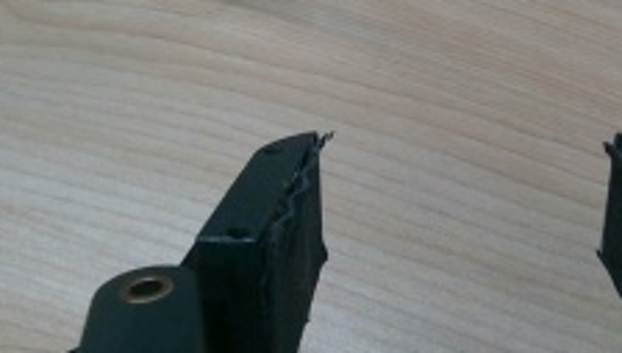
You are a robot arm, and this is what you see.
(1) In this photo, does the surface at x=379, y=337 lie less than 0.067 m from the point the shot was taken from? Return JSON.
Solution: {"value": false}
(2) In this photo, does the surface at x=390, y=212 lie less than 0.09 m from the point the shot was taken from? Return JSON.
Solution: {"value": false}
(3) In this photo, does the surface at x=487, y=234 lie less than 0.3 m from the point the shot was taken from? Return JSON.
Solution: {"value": true}
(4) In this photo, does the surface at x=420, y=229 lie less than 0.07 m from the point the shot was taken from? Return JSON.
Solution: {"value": false}
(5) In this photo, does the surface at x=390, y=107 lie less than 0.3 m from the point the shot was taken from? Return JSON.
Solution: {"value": true}
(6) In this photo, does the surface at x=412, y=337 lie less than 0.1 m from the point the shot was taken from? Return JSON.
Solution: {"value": false}
